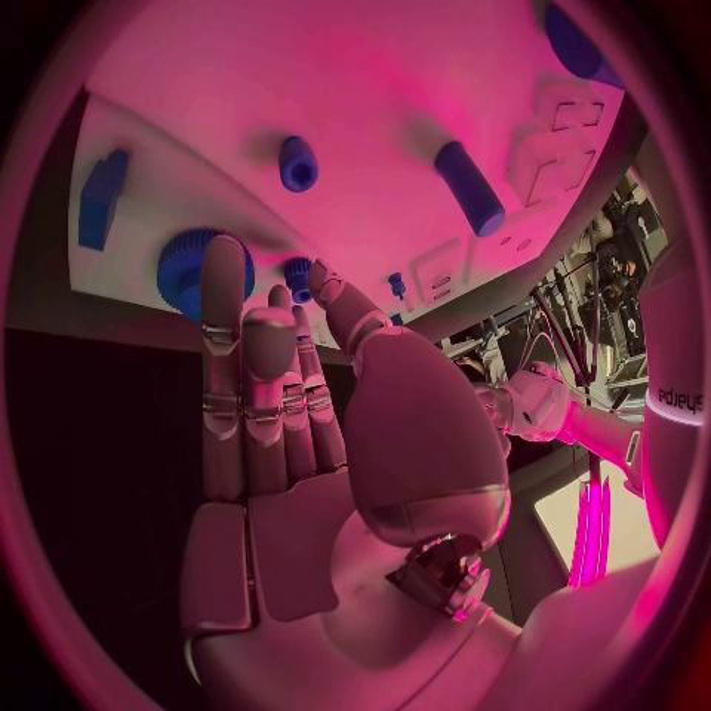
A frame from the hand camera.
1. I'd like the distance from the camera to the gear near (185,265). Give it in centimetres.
~8 cm
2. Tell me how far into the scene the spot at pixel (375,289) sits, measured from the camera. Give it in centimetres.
~20 cm
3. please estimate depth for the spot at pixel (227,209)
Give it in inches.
~3 in
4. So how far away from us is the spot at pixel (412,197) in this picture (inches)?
~4 in
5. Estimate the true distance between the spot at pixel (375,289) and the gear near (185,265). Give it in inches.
~6 in
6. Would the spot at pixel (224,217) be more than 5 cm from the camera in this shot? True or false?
true
